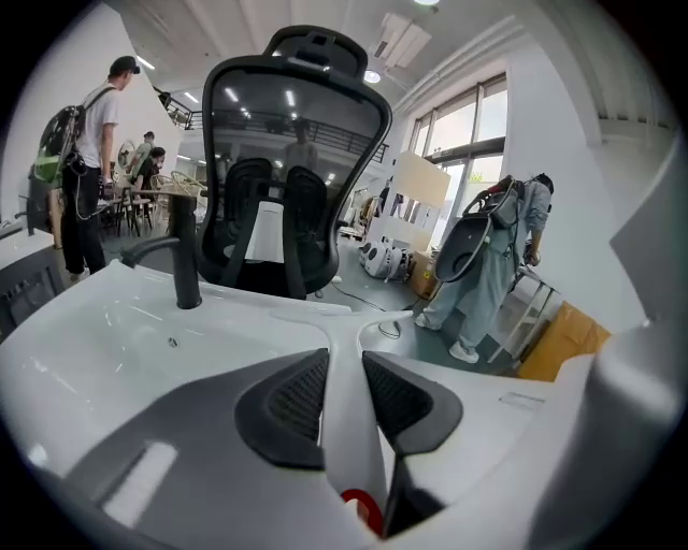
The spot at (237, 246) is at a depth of 38.2cm.
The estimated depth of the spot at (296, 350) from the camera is 20.6cm.
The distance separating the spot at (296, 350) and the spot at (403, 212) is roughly 294.8cm.
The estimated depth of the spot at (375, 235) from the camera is 279.7cm.
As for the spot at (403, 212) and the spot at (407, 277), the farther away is the spot at (403, 212).
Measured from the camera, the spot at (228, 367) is 16.3cm away.
